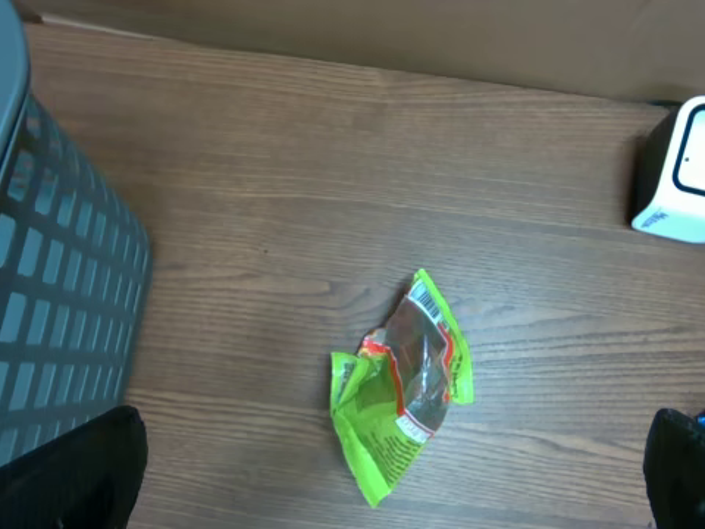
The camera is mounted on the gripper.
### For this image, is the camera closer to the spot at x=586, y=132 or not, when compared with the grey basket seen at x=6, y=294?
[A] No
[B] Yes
A

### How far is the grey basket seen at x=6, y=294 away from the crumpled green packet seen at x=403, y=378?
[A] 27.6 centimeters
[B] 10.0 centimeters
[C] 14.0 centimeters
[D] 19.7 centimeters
A

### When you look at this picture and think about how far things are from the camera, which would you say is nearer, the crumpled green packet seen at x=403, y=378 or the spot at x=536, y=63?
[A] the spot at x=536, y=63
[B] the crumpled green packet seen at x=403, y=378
B

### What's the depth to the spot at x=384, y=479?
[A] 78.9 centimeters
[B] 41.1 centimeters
B

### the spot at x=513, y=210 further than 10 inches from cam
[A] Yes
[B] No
A

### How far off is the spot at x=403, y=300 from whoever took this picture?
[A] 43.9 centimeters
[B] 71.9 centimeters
A

